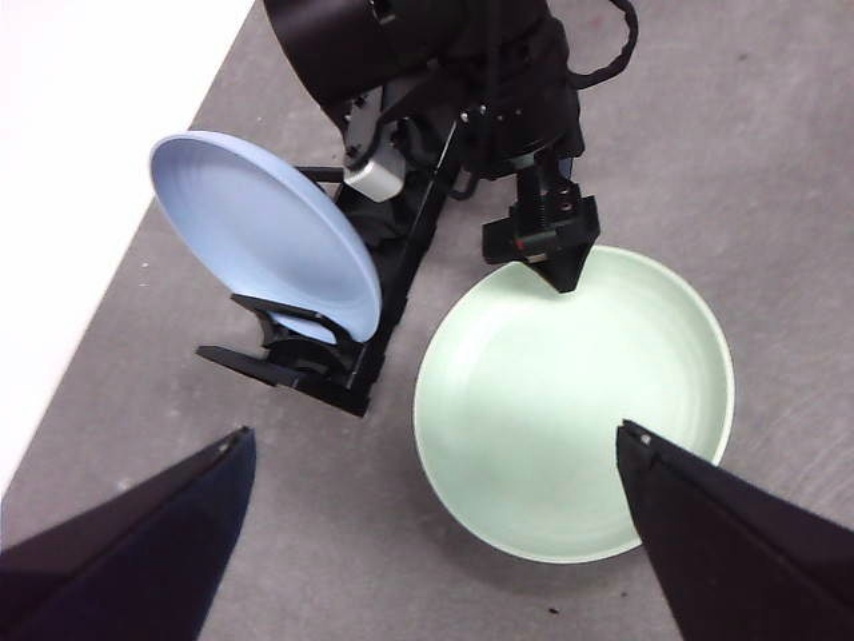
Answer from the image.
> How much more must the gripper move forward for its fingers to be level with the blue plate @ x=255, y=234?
346 millimeters
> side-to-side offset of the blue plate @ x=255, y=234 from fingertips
Left by 140 millimeters
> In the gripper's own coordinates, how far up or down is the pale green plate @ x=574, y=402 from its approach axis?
Down by 110 millimeters
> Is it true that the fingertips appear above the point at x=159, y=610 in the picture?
Yes
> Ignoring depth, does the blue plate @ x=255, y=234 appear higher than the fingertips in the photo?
Yes
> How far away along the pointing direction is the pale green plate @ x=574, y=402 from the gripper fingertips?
226 millimeters
